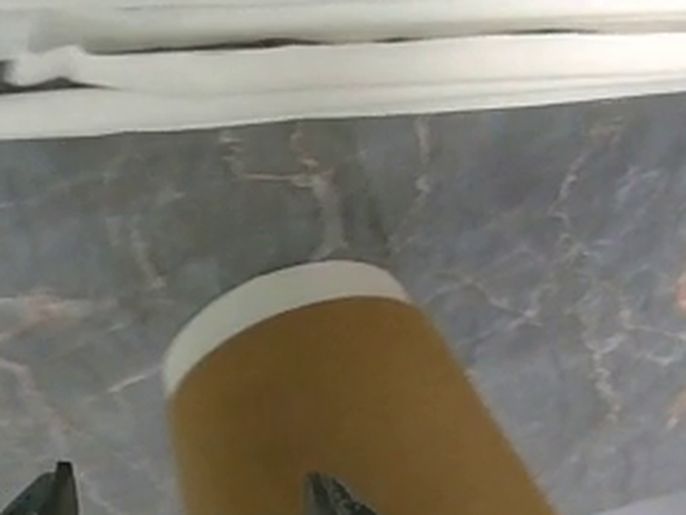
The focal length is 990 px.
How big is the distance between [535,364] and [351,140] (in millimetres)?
135

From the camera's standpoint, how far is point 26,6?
0.447 feet

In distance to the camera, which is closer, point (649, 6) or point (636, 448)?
point (649, 6)

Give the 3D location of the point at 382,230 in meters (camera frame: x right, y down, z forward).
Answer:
(0.008, -0.005, 0.218)

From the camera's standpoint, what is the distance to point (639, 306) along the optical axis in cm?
29.6

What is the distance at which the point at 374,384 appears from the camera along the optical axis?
198 mm

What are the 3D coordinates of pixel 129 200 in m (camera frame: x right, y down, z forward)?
(-0.039, -0.011, 0.180)

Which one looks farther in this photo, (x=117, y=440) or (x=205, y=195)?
(x=117, y=440)

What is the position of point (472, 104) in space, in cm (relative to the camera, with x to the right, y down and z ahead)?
(2.4, -2.8, 19.3)

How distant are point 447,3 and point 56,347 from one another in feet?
0.348

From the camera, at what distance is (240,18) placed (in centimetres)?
15.3

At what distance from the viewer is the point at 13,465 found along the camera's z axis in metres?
0.241

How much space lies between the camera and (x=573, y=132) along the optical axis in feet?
0.705

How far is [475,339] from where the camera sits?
0.905 ft

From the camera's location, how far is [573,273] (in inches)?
10.40

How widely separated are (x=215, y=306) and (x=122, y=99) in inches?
2.74

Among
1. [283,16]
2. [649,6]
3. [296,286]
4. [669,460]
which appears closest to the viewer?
[283,16]

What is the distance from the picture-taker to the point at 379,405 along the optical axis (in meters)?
0.195

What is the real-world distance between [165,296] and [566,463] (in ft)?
0.748

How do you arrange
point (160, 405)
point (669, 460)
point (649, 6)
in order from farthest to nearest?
point (669, 460), point (160, 405), point (649, 6)

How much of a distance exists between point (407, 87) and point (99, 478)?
14.5cm

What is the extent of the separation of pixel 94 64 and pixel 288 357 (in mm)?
79
